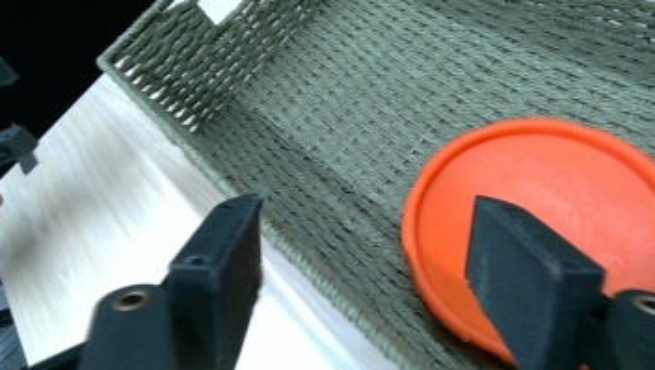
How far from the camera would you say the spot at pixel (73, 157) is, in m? 0.48m
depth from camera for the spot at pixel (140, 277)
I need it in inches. 14in
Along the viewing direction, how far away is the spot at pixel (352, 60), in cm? 36cm
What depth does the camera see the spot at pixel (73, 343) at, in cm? 35cm
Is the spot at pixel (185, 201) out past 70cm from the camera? no
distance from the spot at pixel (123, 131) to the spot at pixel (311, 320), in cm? 33cm
